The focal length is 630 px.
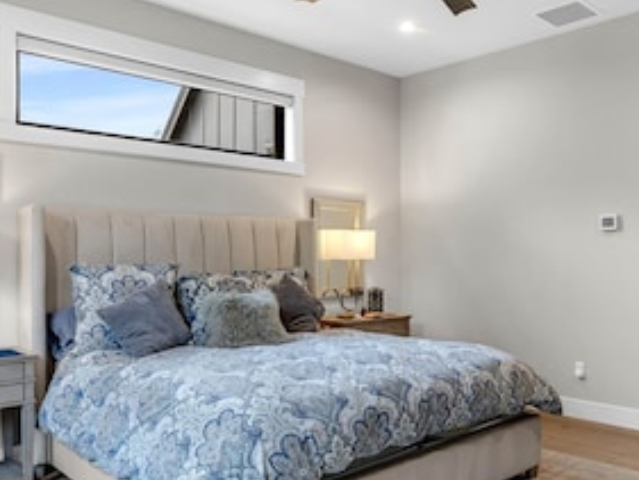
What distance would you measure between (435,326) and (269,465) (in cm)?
385

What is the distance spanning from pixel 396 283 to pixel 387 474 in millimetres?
3552

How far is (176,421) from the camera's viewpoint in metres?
2.45

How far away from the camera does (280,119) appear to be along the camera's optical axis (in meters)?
5.36

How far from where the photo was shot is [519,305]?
508 centimetres

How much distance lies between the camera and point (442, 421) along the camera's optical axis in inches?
109

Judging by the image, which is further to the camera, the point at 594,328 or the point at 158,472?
the point at 594,328

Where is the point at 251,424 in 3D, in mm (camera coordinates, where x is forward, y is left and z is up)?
(2195, 226, -644)

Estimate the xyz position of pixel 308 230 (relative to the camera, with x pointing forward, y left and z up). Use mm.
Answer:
(5125, 66, 63)

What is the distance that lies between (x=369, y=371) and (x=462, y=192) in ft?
10.5

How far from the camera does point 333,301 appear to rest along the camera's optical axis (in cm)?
553

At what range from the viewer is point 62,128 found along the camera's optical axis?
4175mm

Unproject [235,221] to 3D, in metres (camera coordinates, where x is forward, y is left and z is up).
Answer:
(4.69, 0.59, 0.12)

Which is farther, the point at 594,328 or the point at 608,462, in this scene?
the point at 594,328

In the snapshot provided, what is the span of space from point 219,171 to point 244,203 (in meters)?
0.31

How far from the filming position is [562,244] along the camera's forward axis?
4.77m

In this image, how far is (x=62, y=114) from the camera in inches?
167

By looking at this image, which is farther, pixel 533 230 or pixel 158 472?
pixel 533 230

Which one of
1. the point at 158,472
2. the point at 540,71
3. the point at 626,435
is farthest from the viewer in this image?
the point at 540,71

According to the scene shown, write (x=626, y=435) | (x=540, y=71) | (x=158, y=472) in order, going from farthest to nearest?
(x=540, y=71)
(x=626, y=435)
(x=158, y=472)

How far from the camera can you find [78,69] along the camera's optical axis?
4333 mm

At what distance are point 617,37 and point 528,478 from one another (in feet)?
10.4

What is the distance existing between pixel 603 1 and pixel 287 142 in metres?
2.60
